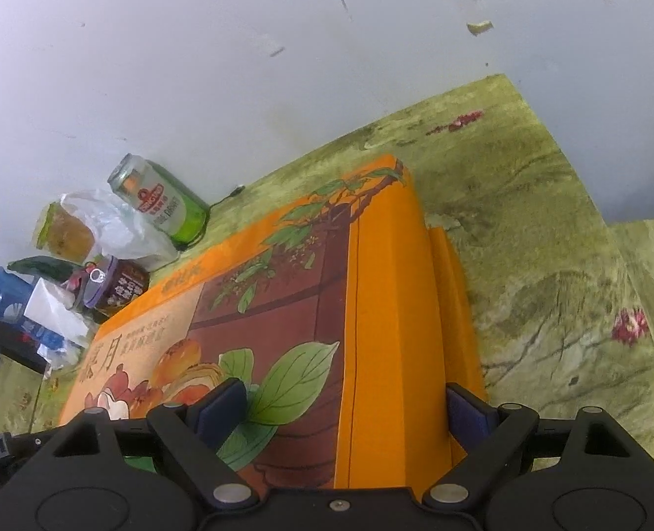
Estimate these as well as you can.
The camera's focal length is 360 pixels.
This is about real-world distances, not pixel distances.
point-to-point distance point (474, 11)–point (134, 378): 46cm
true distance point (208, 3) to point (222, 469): 43cm
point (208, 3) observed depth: 31cm
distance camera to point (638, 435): 13cm
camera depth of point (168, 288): 27cm
